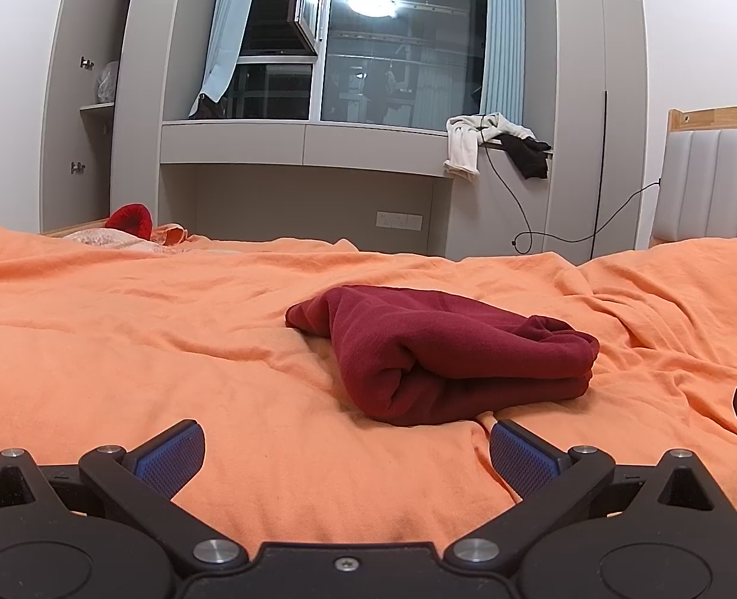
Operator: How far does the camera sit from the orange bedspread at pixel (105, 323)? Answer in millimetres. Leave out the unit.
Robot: 374
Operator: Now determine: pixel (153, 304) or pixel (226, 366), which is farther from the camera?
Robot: pixel (153, 304)
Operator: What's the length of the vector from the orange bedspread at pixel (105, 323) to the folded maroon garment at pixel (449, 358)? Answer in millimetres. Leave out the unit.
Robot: 318
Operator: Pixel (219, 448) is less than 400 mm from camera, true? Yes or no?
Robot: yes
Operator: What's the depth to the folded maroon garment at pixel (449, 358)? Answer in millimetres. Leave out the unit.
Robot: 289
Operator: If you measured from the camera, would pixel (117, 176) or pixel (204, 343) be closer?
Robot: pixel (204, 343)
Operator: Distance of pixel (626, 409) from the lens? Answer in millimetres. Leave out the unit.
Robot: 314
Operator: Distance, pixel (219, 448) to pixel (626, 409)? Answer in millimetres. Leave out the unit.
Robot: 308
